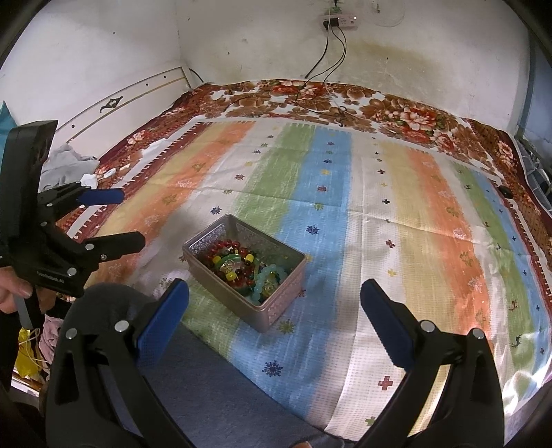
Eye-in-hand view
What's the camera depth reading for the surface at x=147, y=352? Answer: 6.1 cm
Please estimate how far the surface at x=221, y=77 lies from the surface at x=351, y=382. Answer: 148.0 cm
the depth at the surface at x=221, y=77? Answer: 106.8 cm
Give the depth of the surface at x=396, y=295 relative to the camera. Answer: 26.7 cm
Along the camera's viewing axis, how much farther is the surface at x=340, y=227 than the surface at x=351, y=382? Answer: 17.7 cm
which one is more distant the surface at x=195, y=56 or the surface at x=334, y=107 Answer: The surface at x=195, y=56
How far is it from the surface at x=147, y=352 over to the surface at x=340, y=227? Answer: 35.1 cm
